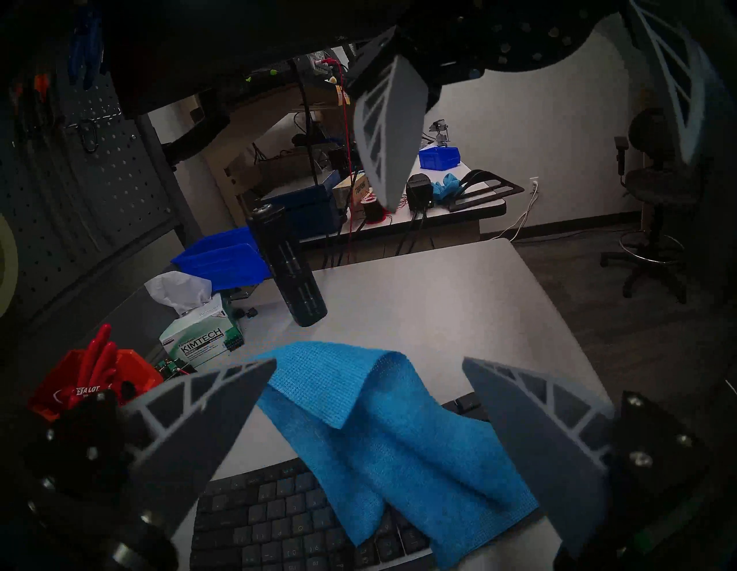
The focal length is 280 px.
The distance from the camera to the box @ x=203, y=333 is 45 centimeters.
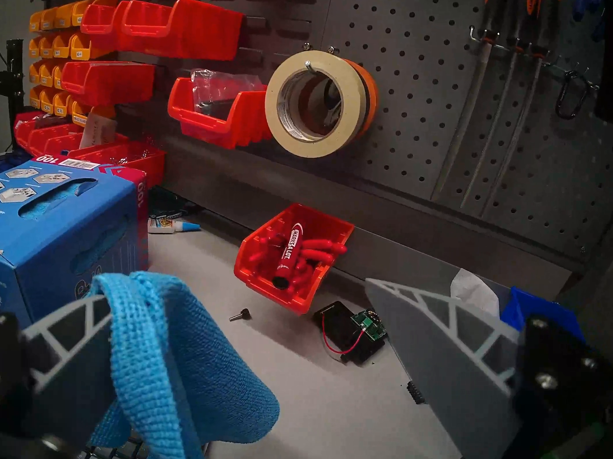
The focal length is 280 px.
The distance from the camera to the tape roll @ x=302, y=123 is 37 centimeters.
